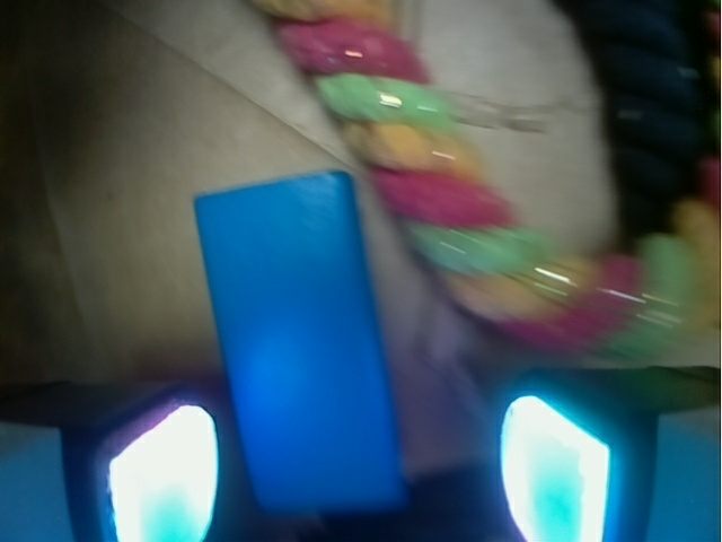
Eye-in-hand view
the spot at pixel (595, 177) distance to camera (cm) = 8.0
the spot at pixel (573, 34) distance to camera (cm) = 7.6
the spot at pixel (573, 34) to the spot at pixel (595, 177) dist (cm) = 3.2
